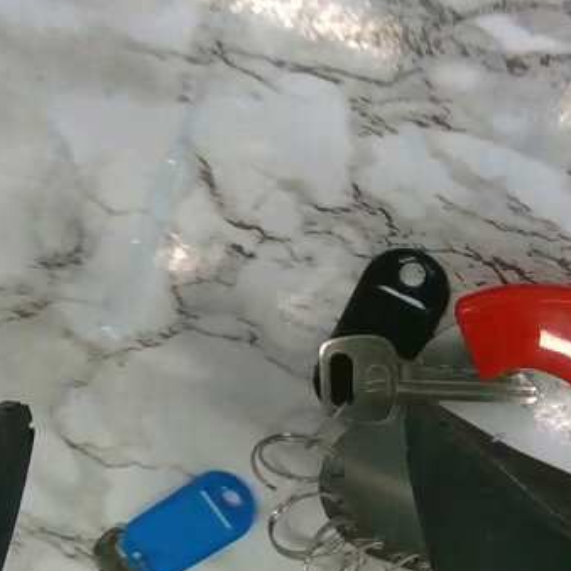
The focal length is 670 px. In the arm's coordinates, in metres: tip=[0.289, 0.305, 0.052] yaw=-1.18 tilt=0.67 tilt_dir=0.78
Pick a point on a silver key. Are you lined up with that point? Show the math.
Silver key: pixel (365, 382)
Spot straight below the gripper: (257, 366)
Offset right in the picture: about 0.030 m
Offset up in the picture: about 0.000 m
Picture right, in the arm's axes = (cos(yaw), sin(yaw)) = (cos(-1.18), sin(-1.18)) = (0.381, -0.925)
Picture up, in the arm's axes = (-sin(yaw), cos(yaw)) = (0.925, 0.381)
Move = offset right * picture right + offset up * picture up = 0.030 * (0.381, -0.925) + 0.000 * (0.925, 0.381) = (0.011, -0.028) m
New position = tip + move = (0.289, 0.305) + (0.011, -0.028) = (0.300, 0.277) m
Distance to move = sqrt(0.011^2 + (-0.028)^2) = 0.030 m
Lined up (within 0.02 m)? 0.030 >= 0.02, so no
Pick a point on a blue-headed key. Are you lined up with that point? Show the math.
Blue-headed key: pixel (205, 514)
Spot straight below the gripper: (257, 366)
Offset right in the picture: about -0.017 m
Offset up in the picture: about -0.048 m
Picture right, in the arm's axes = (cos(yaw), sin(yaw)) = (cos(-1.18), sin(-1.18)) = (0.381, -0.925)
Picture up, in the arm's axes = (-sin(yaw), cos(yaw)) = (0.925, 0.381)
Move = offset right * picture right + offset up * picture up = -0.017 * (0.381, -0.925) + (-0.048) * (0.925, 0.381) = (-0.051, -0.003) m
New position = tip + move = (0.289, 0.305) + (-0.051, -0.003) = (0.238, 0.302) m
Distance to move = sqrt((-0.051)^2 + (-0.003)^2) = 0.051 m
Lined up (within 0.02 m)? 0.051 >= 0.02, so no
